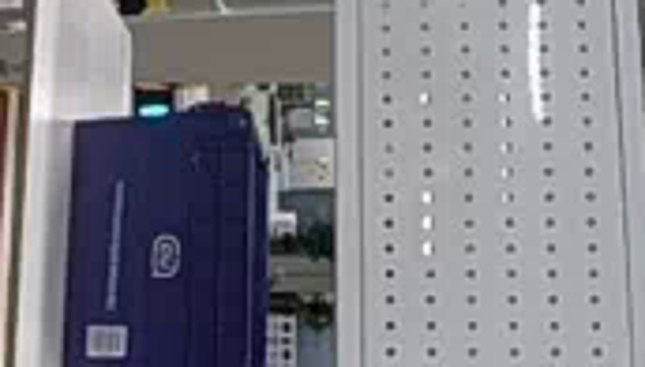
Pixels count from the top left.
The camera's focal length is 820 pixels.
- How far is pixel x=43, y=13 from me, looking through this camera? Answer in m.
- roughly 1.329 m
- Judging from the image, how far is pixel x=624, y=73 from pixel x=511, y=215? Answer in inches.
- roughly 4.5 in
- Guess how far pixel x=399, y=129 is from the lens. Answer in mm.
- roughly 526 mm
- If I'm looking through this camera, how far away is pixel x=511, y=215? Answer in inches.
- roughly 20.3 in
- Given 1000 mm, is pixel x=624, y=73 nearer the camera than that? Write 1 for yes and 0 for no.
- 1
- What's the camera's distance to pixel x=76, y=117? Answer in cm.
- roughly 147.9 cm
